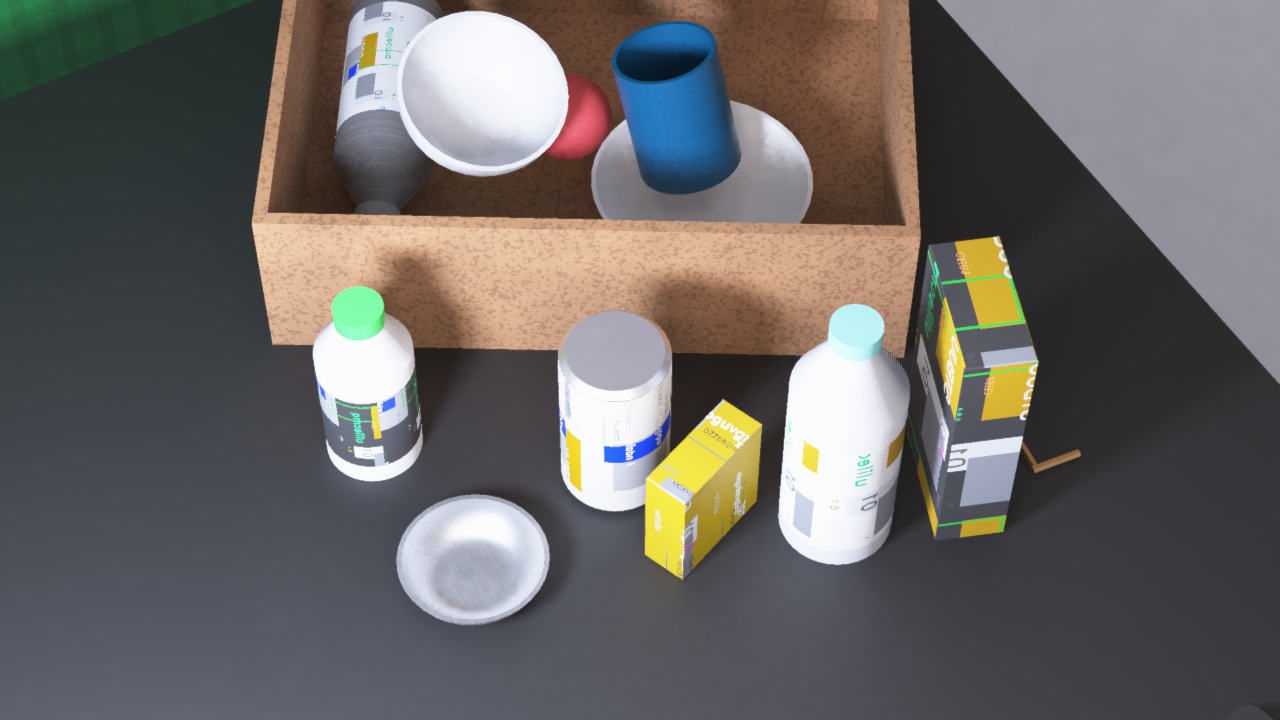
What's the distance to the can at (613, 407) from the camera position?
154 cm
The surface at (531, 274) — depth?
164 cm
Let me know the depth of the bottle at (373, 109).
173 cm
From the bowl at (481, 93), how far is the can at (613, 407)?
30 cm
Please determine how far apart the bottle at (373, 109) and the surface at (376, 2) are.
10 cm
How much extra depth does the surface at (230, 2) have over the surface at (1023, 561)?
48 cm
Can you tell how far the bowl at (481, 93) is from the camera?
174 cm
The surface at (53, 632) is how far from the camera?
158 cm
